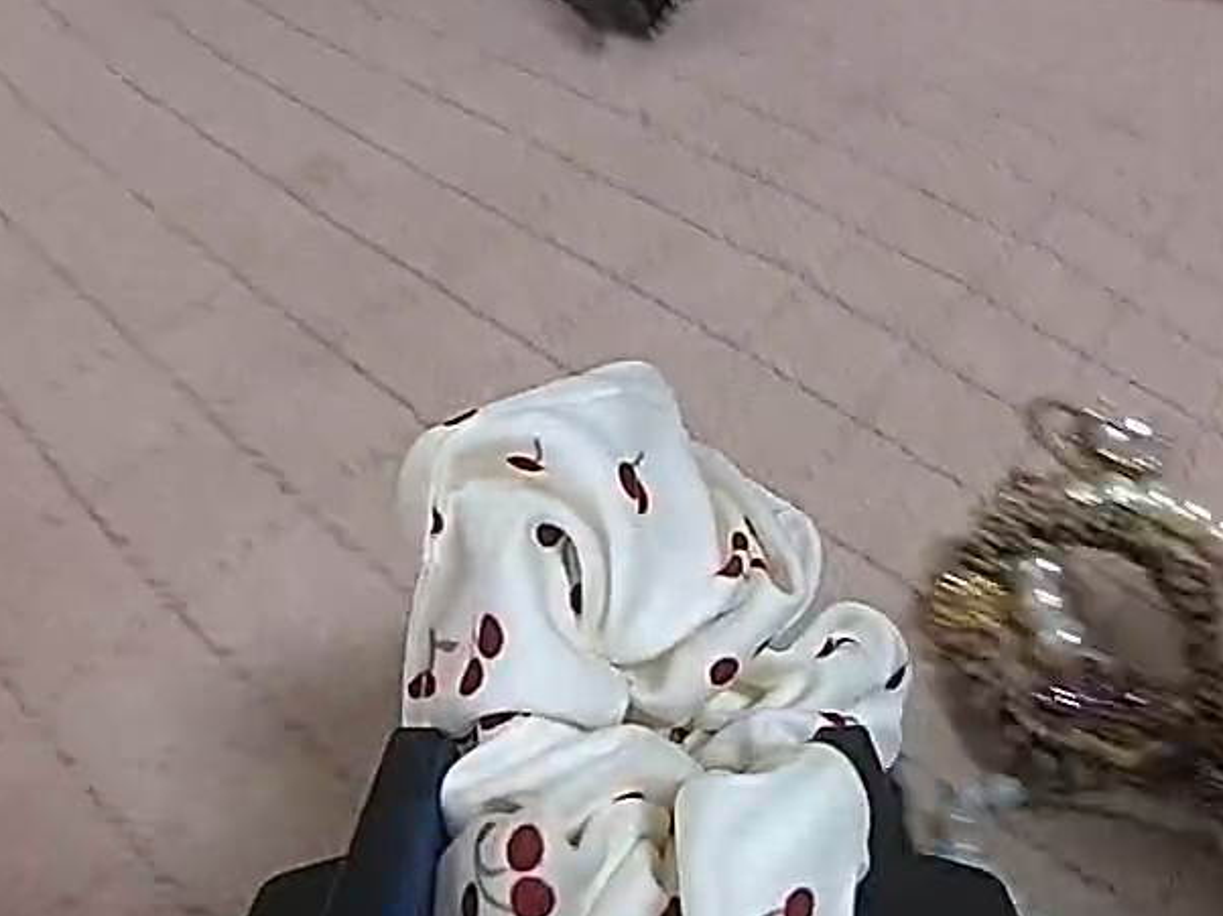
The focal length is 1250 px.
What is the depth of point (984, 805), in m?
0.199
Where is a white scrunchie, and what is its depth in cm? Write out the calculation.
Pixel: (624, 628)
Edge pixels: (443, 791), (854, 780)
Size in pixels = sqrt((854 - 443)^2 + (791 - 780)^2) = 411 px
True size ≈ 3.5 cm
Depth = focal length * true size / size in pixels = 1250 * 3.5 / 411 = 10.6 cm
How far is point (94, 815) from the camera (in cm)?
17.9
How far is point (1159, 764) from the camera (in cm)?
19.5
